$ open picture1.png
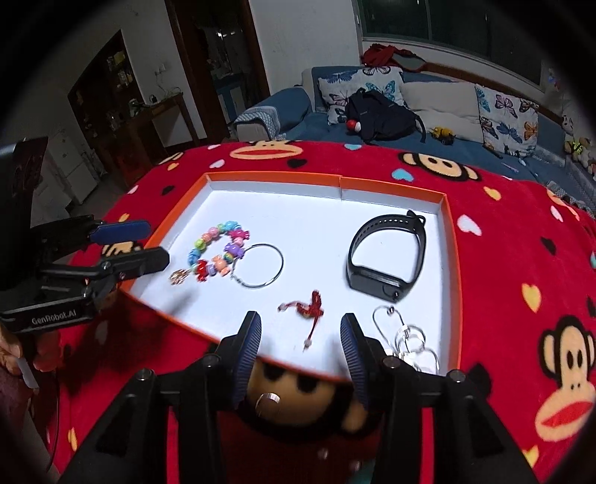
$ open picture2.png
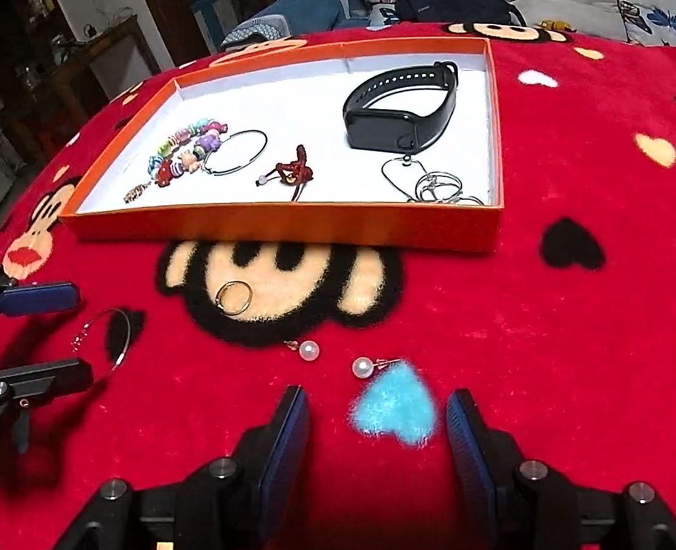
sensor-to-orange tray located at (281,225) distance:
174 mm.
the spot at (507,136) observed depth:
198 mm.
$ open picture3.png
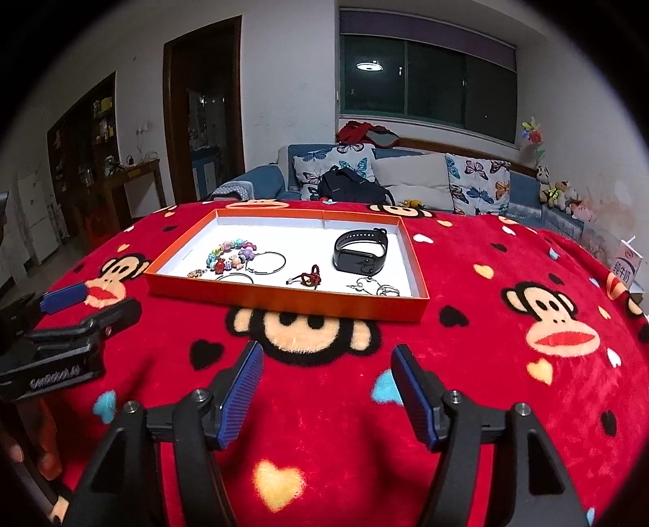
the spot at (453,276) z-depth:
276 mm.
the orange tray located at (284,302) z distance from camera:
218 mm.
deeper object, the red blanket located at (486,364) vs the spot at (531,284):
The spot at (531,284).
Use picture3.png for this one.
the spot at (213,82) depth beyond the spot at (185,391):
2528 mm.
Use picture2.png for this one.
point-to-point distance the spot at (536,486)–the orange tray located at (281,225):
146 mm.
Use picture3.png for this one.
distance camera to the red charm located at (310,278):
254 mm.
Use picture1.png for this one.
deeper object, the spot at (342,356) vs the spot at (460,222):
The spot at (460,222).
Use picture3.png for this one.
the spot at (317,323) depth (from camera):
220 mm.
